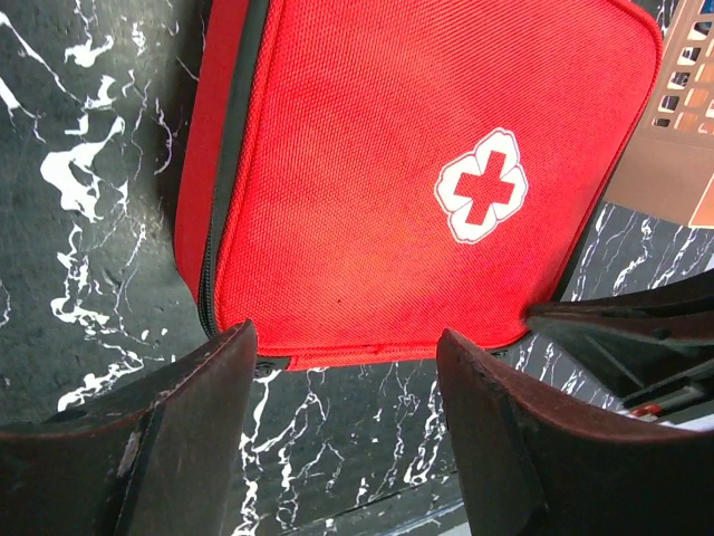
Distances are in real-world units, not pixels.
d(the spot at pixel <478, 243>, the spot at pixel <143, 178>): 0.191 metres
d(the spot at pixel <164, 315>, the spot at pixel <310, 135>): 0.170 metres
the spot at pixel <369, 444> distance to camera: 0.449 metres
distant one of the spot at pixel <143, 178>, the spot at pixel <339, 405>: the spot at pixel <339, 405>
